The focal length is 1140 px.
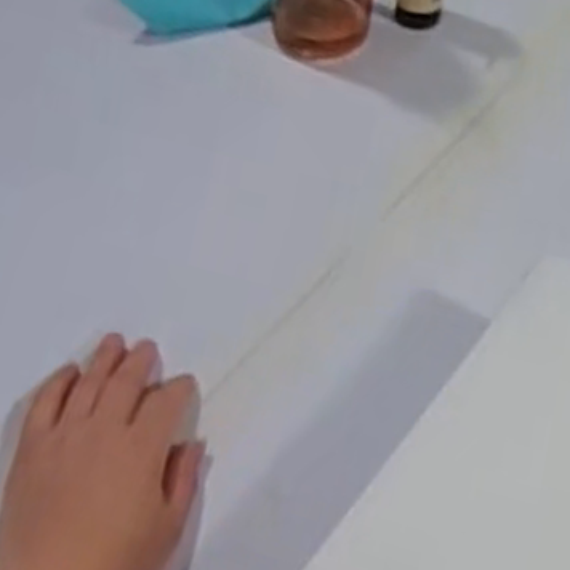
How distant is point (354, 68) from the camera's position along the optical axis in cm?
87.9

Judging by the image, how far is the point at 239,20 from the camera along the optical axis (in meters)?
0.871

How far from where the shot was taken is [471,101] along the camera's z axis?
32.95 inches

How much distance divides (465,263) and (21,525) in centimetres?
31.1

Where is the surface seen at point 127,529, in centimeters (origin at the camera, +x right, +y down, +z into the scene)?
(-7.3, 11.1, 54.0)

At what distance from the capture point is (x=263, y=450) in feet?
2.094

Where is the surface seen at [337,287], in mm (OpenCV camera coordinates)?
(30, 1, 701)

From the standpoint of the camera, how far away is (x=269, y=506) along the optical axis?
2.004 ft

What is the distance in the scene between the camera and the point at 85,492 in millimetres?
539

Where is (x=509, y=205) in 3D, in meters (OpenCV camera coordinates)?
(0.143, -0.053, 0.762)

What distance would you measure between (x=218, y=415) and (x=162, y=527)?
0.313ft

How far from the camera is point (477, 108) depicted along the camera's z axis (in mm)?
823

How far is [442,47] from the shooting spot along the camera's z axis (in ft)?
2.857

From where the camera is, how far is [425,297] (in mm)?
688
